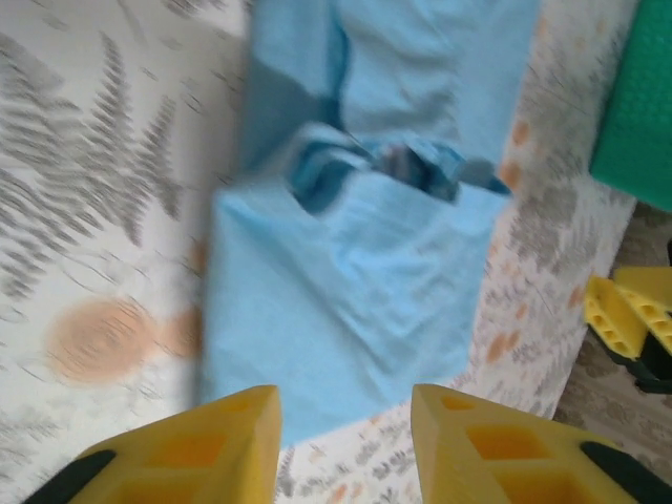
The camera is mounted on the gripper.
Operator: Is pixel (324, 19) nearer the camera than pixel (434, 282) is? Answer yes or no.
Robot: yes
Operator: Tell me the distance from the viewpoint to pixel (248, 65). Report lengths in m. Roughly is fine. Leave out the unit.
Robot: 0.18
Operator: Which one is closer to the lens, pixel (192, 398) or pixel (47, 448), in this image?
Robot: pixel (47, 448)
Operator: From the camera, how far is pixel (375, 129) (m)? Roughly is fine. Leave out the unit.
Robot: 0.21
